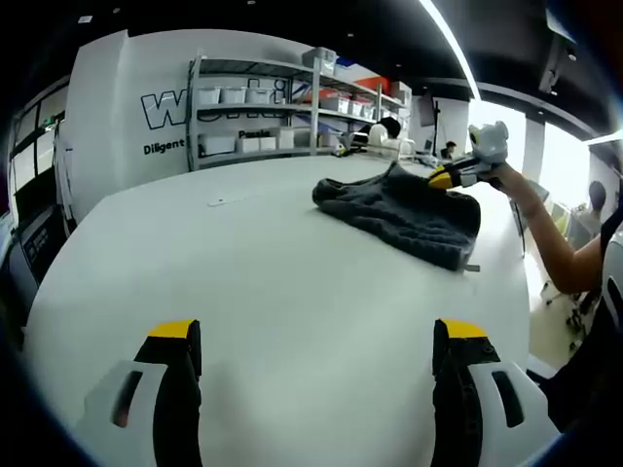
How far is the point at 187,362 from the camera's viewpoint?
0.204 ft

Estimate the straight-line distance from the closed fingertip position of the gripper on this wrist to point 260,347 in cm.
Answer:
5.9

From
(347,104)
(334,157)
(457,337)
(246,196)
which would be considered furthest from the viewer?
(347,104)

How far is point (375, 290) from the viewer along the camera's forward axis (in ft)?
0.671

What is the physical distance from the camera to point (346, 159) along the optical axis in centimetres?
120.5

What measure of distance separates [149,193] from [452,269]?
852 millimetres

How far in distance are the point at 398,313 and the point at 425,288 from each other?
0.056 metres

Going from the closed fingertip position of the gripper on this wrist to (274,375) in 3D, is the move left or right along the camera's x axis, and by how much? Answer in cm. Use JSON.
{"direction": "left", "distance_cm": 2.7}

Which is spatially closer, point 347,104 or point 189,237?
point 189,237

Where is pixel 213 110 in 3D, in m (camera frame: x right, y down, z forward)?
(-1.232, -1.476, 1.956)

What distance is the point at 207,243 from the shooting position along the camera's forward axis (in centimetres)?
27.3

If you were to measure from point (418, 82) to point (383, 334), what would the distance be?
604.7 centimetres

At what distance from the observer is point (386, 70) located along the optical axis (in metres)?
3.375

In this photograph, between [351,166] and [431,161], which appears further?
[431,161]

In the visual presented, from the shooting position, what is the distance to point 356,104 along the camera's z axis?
2.859 meters

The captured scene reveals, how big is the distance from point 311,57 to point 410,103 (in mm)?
3255

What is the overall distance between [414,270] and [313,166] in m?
0.746

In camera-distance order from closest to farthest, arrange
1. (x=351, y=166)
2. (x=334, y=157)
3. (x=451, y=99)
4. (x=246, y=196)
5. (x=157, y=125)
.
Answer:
(x=246, y=196) < (x=351, y=166) < (x=334, y=157) < (x=157, y=125) < (x=451, y=99)

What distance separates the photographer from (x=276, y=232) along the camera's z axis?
31.5 centimetres

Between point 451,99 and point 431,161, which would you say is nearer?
point 431,161

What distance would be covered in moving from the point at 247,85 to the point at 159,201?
2679 millimetres

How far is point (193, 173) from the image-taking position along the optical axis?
2.700 ft

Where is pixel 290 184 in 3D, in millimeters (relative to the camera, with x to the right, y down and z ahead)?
(-71, -137, 574)

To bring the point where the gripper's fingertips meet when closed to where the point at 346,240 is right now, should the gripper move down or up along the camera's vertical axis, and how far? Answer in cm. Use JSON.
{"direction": "up", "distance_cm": 3.8}

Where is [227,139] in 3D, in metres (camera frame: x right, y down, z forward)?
(-1.039, -1.093, 2.099)

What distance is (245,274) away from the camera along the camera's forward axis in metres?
0.220

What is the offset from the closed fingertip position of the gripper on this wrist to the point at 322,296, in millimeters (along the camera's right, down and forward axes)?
(10, 12, 73)
